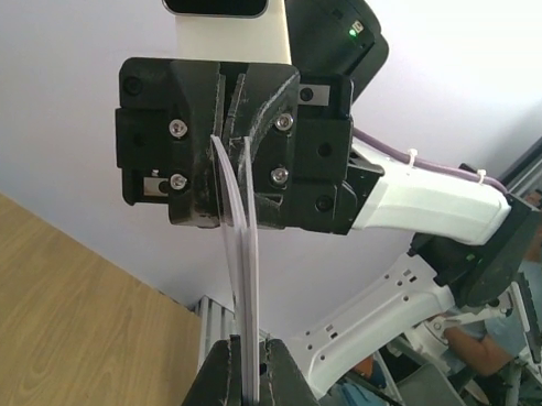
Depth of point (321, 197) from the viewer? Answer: around 19.2 cm
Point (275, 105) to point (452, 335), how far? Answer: around 149.5 cm
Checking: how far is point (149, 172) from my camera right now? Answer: around 19.6 cm
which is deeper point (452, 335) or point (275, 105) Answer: point (452, 335)
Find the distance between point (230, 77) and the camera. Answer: around 16.3 cm
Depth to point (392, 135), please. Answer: around 71.7 cm
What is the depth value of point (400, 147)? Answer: around 72.7 cm
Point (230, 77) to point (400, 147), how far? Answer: around 61.0 cm
